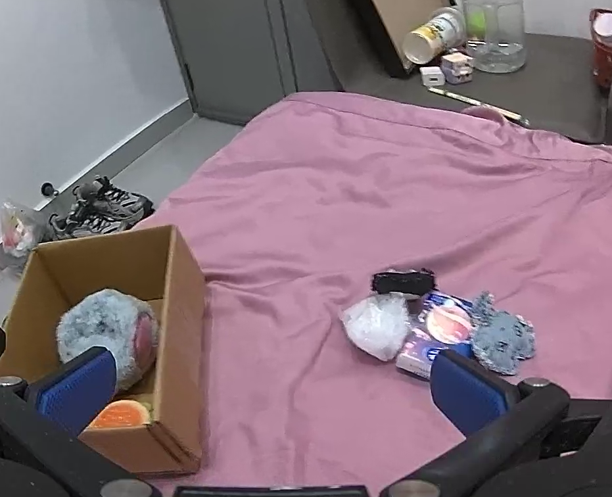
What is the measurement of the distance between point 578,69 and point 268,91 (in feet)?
3.391

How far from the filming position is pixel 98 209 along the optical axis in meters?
1.292

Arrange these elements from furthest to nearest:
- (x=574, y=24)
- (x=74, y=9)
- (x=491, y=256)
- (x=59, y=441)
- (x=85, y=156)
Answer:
(x=85, y=156)
(x=74, y=9)
(x=574, y=24)
(x=491, y=256)
(x=59, y=441)

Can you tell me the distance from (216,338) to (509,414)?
1.305ft

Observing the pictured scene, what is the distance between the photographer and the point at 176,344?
1.210ft

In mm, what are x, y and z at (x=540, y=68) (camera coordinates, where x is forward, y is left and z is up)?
(815, -452, 336)

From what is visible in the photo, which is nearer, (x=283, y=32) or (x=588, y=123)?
(x=588, y=123)

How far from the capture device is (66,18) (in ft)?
4.143

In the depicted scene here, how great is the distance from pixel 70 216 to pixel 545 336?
1.226 meters

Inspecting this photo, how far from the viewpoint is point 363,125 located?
0.655m

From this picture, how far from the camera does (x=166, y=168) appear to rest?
160.4 centimetres

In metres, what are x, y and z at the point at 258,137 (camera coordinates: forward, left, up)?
(0.688, 0.068, 0.159)

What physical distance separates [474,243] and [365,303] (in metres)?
0.134

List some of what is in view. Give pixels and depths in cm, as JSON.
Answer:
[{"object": "tissue pack", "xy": [435, 333], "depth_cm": 38.5}]

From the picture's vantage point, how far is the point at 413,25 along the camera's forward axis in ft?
2.959

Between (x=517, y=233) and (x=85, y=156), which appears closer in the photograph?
(x=517, y=233)

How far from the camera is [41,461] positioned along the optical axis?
60 millimetres

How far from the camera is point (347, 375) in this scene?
0.403 meters
